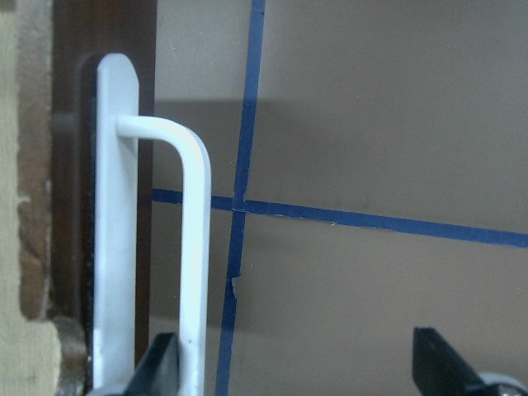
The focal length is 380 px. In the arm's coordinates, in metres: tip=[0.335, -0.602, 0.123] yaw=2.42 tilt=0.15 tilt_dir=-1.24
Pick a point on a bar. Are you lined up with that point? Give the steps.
Bar: at (194, 248)
Going straight down, the gripper lands at: (304, 273)
Error right in the picture ≈ -0.033 m
Error up in the picture ≈ 0.043 m
Picture right, in the arm's axes = (cos(yaw), sin(yaw)) = (cos(2.42), sin(2.42)) = (-0.751, 0.661)
Picture up, in the arm's axes = (-sin(yaw), cos(yaw)) = (-0.661, -0.751)
Move = error right × picture right + error up × picture up = -0.033 × (-0.751, 0.661) + 0.043 × (-0.661, -0.751) = (-0.004, -0.054) m
Target = tip + move = (0.335, -0.602) + (-0.004, -0.054) = (0.331, -0.656) m
Distance to move = √((-0.004)² + (-0.054)²) = 0.054 m
Lined up (within 0.02 m)? 0.054 ≥ 0.02, so no
